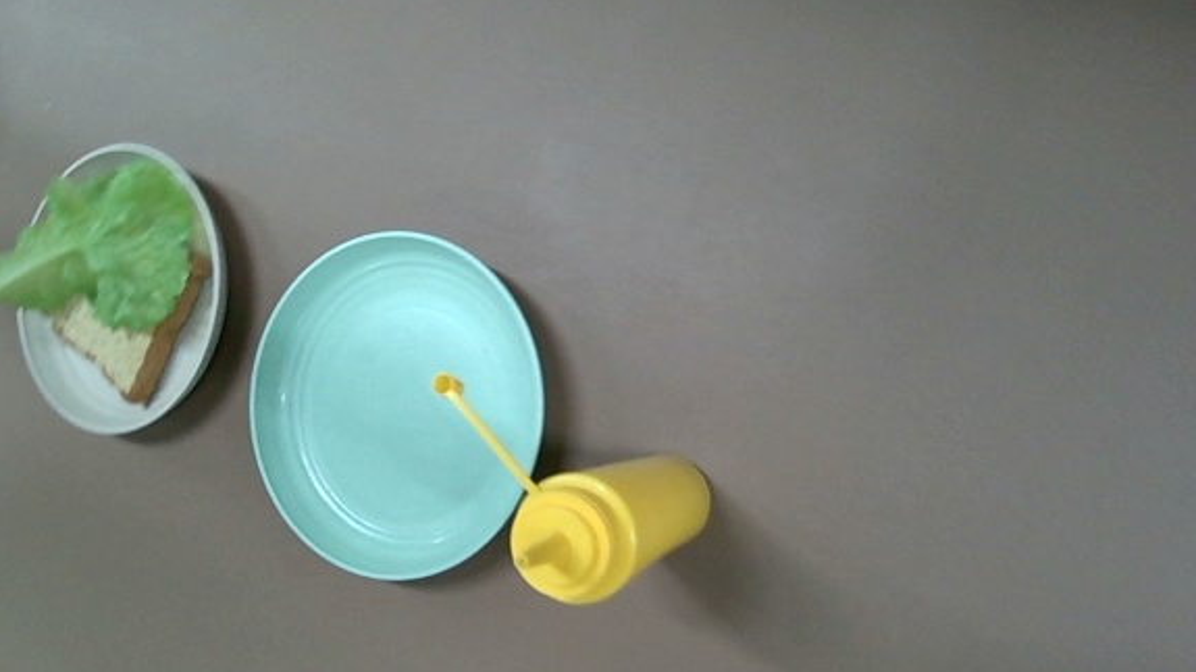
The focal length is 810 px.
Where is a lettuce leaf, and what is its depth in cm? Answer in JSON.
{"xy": [111, 238], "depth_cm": 52.8}
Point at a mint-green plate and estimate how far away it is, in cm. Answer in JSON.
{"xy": [375, 471], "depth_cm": 48.3}
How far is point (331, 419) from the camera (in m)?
0.496
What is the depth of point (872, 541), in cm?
37.6
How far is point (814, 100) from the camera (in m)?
0.389
